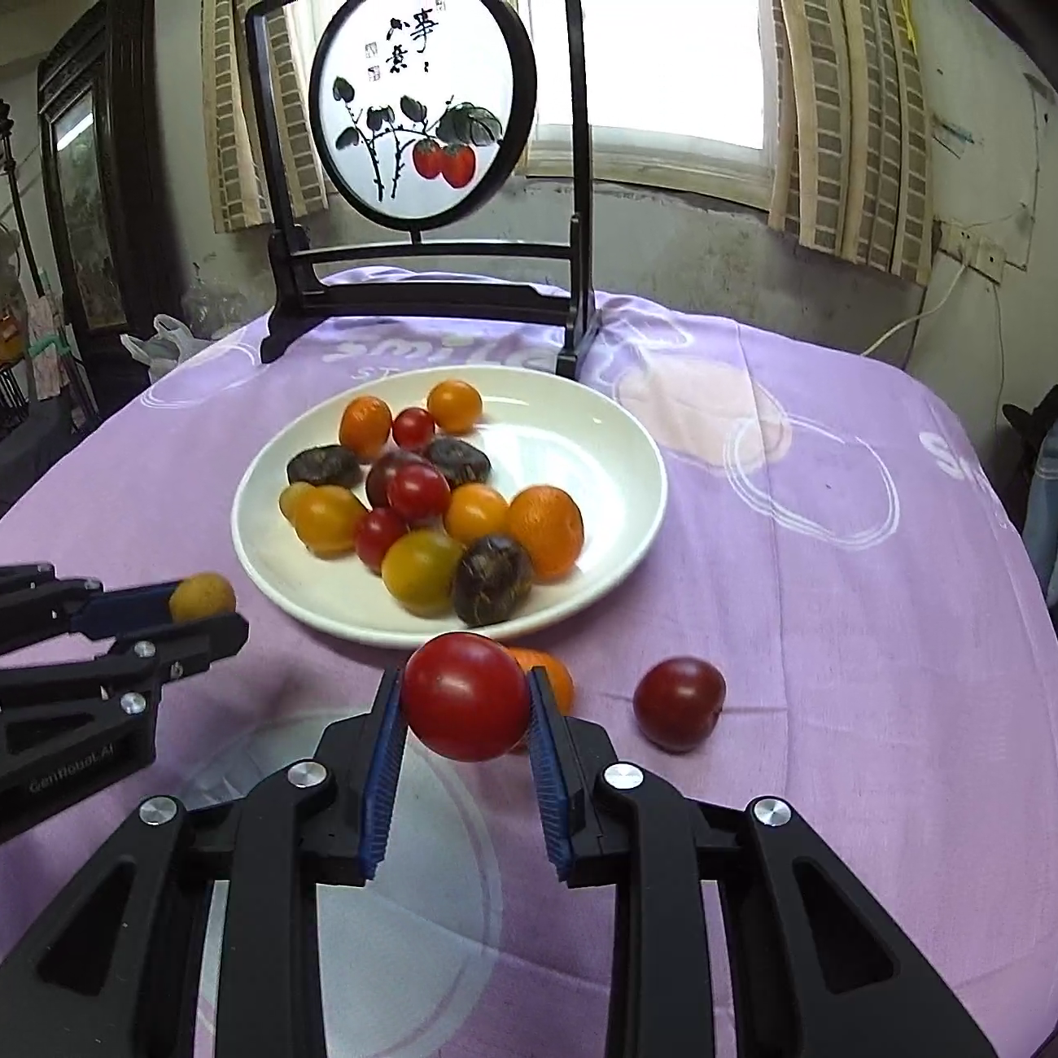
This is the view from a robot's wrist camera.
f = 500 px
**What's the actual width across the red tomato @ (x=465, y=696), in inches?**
1.1 inches or so.

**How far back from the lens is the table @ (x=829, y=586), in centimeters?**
It's 23.6 centimeters away.

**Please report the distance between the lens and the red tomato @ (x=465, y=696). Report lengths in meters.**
I'd estimate 0.104 meters.

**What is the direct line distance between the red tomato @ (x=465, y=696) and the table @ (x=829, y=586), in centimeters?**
The distance is about 24.9 centimeters.

